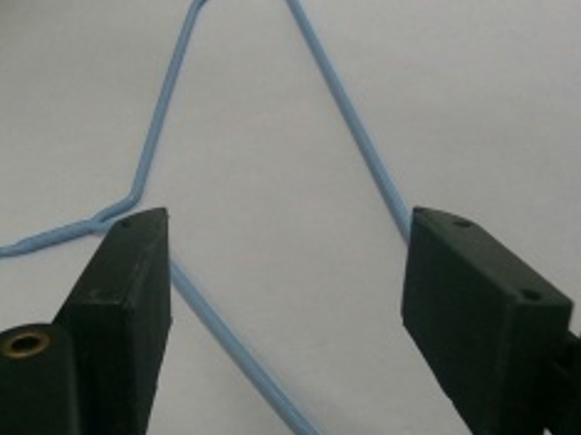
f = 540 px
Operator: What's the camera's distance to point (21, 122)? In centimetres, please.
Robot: 26.1 cm
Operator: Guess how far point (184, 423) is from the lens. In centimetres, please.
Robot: 17.6 cm
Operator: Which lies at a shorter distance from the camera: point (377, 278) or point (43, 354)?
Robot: point (43, 354)
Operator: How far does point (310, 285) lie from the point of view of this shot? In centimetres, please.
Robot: 19.7 cm
